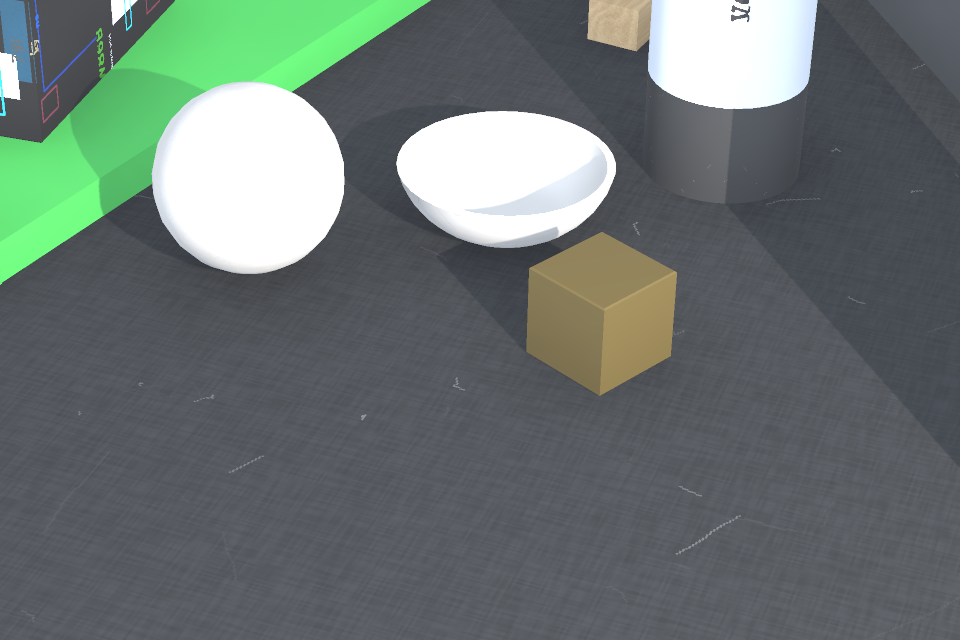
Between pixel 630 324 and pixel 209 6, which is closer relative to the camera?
pixel 630 324

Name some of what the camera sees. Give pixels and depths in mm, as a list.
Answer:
- bowl (506, 176): 863 mm
- block (600, 312): 738 mm

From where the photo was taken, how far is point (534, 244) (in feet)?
2.69

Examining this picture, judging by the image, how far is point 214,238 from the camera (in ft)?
2.56

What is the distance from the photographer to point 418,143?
0.85 metres

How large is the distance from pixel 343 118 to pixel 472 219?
0.13m

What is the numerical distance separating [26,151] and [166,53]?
9.1 cm

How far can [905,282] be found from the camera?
81.7 cm

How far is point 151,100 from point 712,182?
217 millimetres

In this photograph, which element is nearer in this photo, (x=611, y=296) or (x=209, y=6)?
(x=611, y=296)

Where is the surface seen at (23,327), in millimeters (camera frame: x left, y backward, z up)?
(155, -784, -3)

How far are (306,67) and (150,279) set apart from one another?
0.514 ft

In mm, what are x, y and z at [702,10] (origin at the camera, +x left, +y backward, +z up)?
(-79, -820, 110)

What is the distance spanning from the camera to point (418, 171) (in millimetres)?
845

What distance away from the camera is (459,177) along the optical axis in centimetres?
85.9

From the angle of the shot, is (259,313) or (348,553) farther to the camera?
(259,313)

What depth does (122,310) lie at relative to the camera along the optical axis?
794 millimetres

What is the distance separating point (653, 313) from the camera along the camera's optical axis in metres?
0.76
